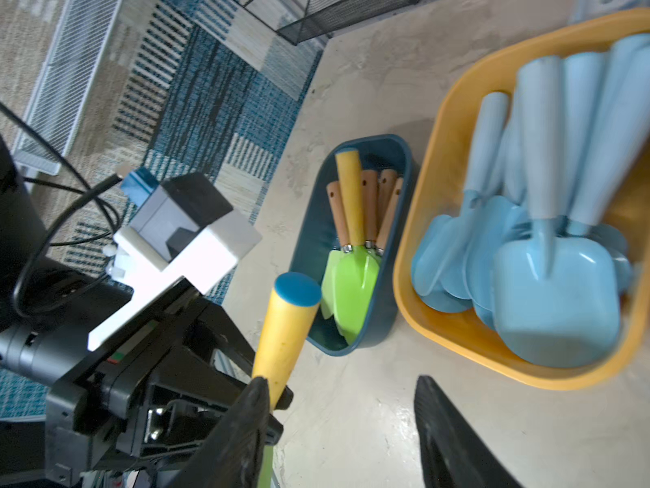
What vertical offset, in the gripper frame, lies between the yellow plastic bin located at (641, 207) and the gripper's approach axis, in cm? Round it.
Answer: Up by 2 centimeters.
what's the in-plane offset to the dark teal plastic bin located at (384, 151) from the tool tip's line
[A] right by 5 centimeters, up by 3 centimeters [B] left by 5 centimeters, down by 3 centimeters [C] right by 5 centimeters, down by 3 centimeters [D] left by 5 centimeters, up by 3 centimeters
Answer: A
how far forward along the tool axis is the dark teal plastic bin located at (384, 151) relative to the finger tips
[A] 30 centimeters [B] 51 centimeters [C] 18 centimeters
Answer: A
How far does the hand have to reach forward to get level with the yellow plastic bin located at (641, 207)?
[A] 25 centimeters [B] 7 centimeters [C] 47 centimeters [D] 13 centimeters
Answer: D
Should you shift left or right to be lined up with the yellow plastic bin located at (641, 207)?
[A] left [B] right
Answer: B
